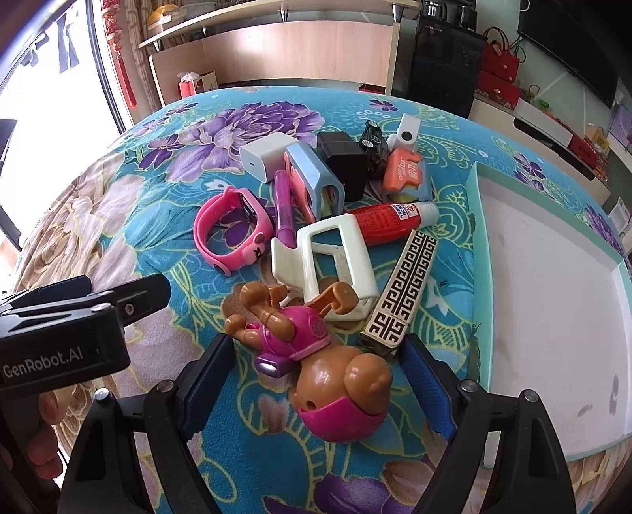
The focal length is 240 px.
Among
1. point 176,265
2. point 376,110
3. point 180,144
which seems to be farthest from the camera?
point 376,110

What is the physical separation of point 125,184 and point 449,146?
391mm

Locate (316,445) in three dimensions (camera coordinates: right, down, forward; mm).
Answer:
(1, 79, 90)

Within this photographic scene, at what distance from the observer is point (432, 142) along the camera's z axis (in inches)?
9.36

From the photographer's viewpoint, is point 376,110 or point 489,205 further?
point 376,110

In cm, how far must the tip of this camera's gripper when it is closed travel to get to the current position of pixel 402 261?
6.4

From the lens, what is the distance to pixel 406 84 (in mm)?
945

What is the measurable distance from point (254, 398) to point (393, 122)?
1.059 ft

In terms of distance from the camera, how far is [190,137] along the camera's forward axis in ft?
0.818

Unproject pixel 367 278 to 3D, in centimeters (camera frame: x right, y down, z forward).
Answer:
(2.3, 0.3, 10.6)

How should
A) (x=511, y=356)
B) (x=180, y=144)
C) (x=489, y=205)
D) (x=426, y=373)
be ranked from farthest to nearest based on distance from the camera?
(x=180, y=144) → (x=489, y=205) → (x=511, y=356) → (x=426, y=373)

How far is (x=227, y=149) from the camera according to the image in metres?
0.225

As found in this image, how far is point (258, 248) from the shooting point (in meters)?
0.135

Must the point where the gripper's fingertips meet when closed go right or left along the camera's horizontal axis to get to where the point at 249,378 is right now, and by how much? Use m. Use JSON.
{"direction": "left", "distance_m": 0.033}

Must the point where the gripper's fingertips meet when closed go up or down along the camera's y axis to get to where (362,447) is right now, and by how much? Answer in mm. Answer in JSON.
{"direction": "down", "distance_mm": 44}

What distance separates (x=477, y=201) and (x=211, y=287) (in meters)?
0.192

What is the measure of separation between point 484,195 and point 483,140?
158mm

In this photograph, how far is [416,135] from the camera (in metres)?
0.182

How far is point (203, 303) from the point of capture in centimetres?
12.8

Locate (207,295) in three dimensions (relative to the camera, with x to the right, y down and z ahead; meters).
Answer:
(-0.062, 0.014, 0.131)

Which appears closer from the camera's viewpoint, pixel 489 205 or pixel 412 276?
pixel 412 276

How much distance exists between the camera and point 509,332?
114mm

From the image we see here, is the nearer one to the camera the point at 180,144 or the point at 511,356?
the point at 511,356

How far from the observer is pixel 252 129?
0.252 m

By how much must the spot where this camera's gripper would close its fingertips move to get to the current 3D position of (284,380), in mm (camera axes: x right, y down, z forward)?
(-16, 15, -21)

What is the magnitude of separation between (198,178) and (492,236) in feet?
0.871

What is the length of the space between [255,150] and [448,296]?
0.180 meters
